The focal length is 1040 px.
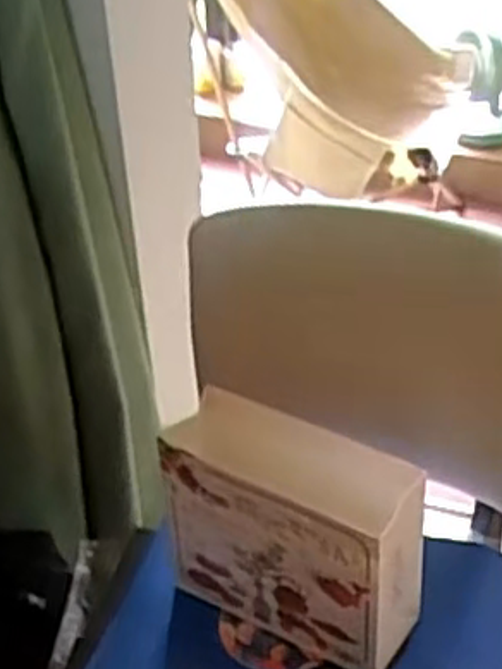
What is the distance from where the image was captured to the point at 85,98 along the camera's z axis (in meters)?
1.479

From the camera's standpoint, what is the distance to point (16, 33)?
1332mm

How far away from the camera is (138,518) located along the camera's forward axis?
5.070ft

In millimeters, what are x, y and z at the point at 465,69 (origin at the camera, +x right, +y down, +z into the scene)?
(472, -577, 2344)

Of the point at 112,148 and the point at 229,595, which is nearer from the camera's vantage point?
the point at 229,595

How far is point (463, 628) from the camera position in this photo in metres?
1.069

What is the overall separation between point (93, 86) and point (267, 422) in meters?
0.653

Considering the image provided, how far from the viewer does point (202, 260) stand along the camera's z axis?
4.087 feet

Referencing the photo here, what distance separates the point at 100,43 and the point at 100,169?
173mm

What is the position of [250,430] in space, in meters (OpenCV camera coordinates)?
(-0.001, 0.095, 1.026)

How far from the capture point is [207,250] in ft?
4.054

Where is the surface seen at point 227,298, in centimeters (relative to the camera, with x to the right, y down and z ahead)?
(-2.8, -4.3, 129.9)

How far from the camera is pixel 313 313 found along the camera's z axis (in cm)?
131.9

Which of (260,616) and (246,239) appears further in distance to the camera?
(246,239)

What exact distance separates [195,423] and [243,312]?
0.301m

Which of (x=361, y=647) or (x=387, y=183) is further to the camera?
(x=387, y=183)

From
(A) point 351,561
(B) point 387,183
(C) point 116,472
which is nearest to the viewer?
(A) point 351,561

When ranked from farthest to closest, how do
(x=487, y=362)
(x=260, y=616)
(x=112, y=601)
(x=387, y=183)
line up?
(x=387, y=183) > (x=487, y=362) > (x=112, y=601) > (x=260, y=616)

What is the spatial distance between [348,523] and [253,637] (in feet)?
0.831

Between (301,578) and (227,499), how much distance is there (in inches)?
4.28

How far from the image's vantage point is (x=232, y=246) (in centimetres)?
122.9

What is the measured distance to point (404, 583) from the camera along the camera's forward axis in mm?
1048

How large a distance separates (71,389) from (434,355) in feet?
1.846
